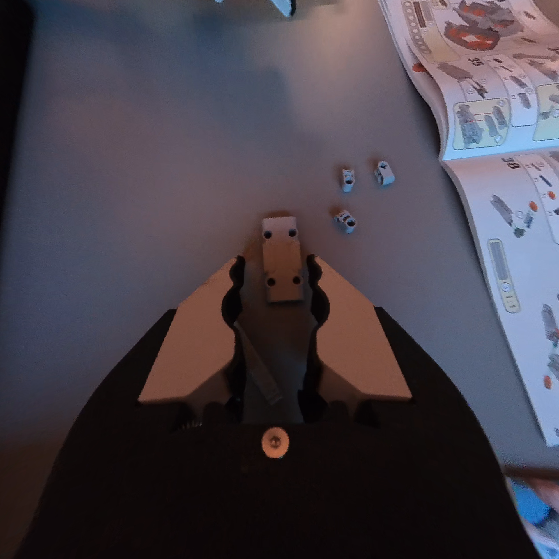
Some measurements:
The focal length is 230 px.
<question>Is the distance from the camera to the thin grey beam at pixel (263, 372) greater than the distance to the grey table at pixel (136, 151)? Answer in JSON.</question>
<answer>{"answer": false}</answer>
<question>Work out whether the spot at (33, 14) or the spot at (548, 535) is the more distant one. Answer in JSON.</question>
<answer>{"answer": "spot at (33, 14)"}</answer>
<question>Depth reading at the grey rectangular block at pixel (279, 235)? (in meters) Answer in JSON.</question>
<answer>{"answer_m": 0.153}</answer>
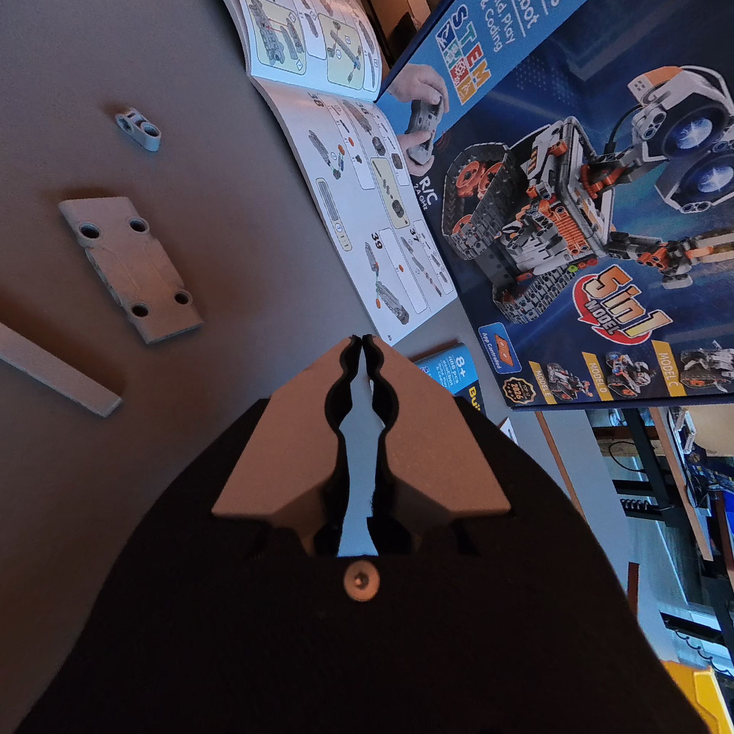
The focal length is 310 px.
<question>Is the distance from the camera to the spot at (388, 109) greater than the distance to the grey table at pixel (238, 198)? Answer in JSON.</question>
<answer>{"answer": true}</answer>
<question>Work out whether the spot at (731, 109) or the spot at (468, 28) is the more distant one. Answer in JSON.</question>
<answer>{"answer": "spot at (468, 28)"}</answer>
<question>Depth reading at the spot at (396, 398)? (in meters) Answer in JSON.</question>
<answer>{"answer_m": 0.096}</answer>
